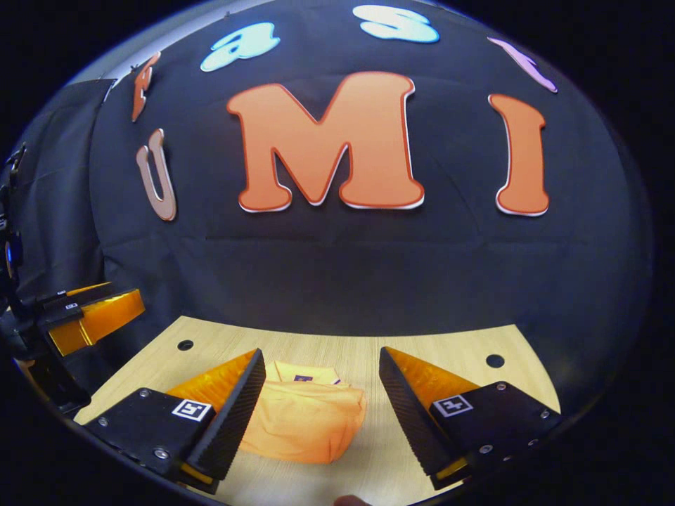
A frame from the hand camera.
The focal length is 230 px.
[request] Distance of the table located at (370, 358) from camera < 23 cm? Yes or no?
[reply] No
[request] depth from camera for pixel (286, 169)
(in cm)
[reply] ~38.8 cm
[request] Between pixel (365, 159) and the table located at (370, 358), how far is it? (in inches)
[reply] ~19.0 in
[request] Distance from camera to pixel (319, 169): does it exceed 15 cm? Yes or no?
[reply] Yes
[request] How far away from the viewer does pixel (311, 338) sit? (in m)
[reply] ~0.570 m
